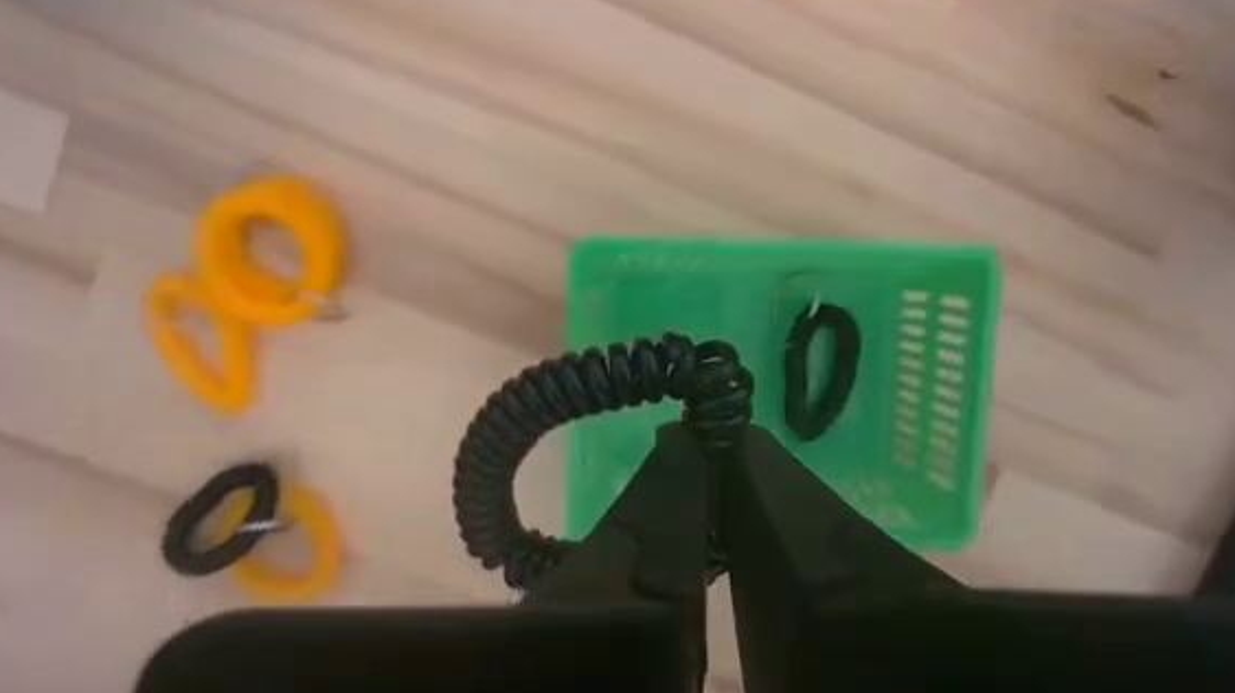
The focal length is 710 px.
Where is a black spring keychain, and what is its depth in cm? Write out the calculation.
Pixel: (812, 417)
Edge pixels: (810, 438), (828, 306)
Size in pixels = sqrt((828 - 810)**2 + (438 - 306)**2) = 133 px
Physical size ~ 5.7 cm
Distance from the camera = focal length * physical size / size in pixels = 710 * 5.7 / 133 = 30.4 cm
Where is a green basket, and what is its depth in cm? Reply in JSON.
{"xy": [724, 290], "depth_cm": 30.3}
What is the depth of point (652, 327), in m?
0.30
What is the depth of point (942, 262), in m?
0.26
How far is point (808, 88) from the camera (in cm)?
29.7
